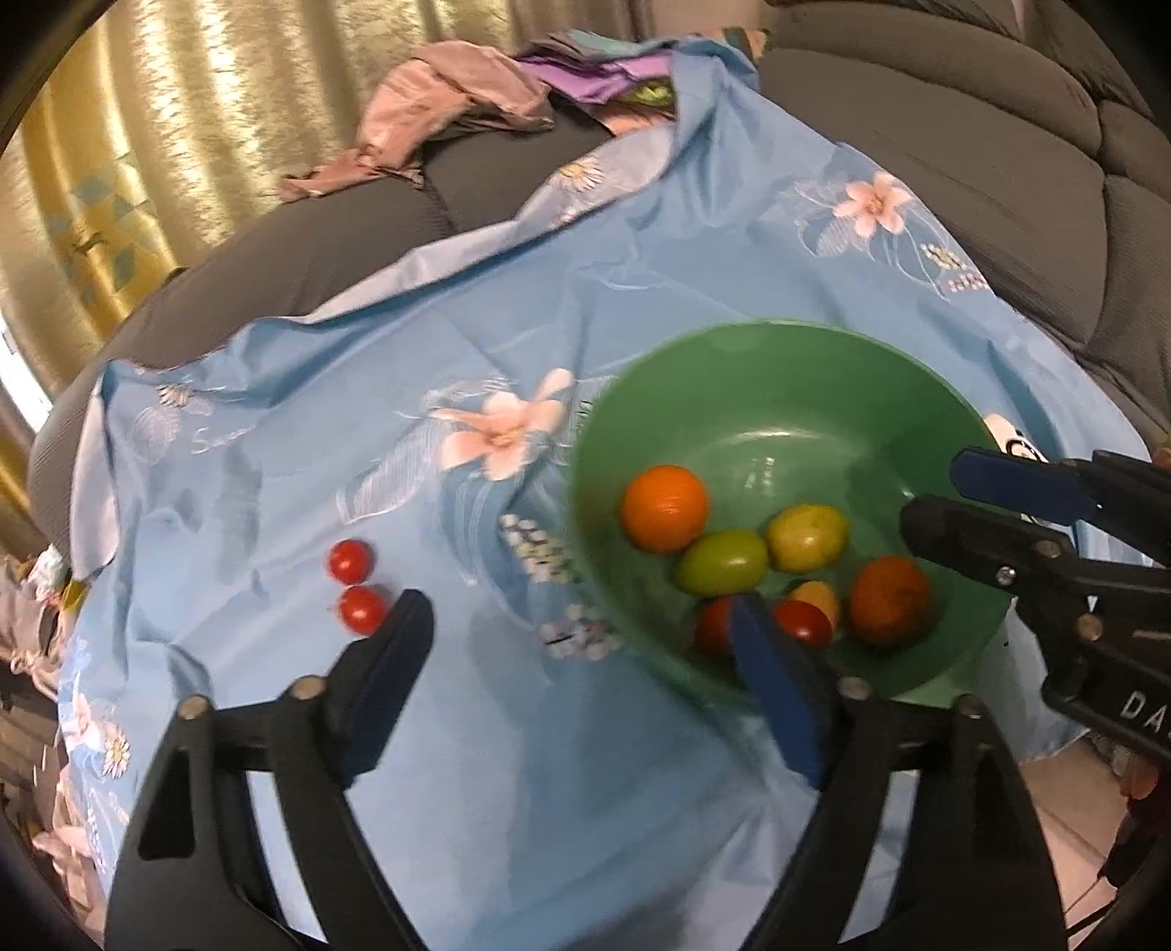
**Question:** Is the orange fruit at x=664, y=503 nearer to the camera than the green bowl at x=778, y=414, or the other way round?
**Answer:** The orange fruit

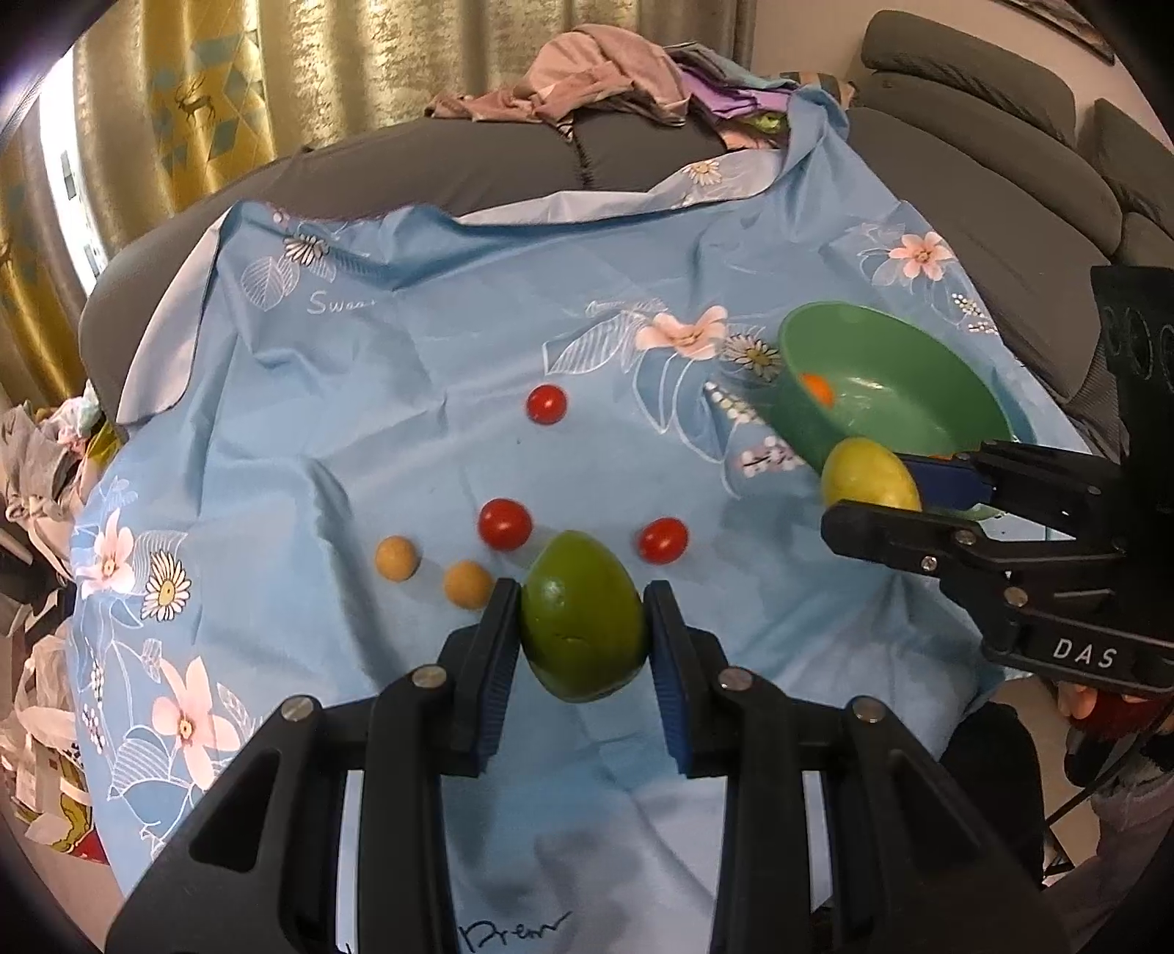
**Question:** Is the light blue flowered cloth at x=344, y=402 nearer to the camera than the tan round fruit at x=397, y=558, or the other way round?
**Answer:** The tan round fruit

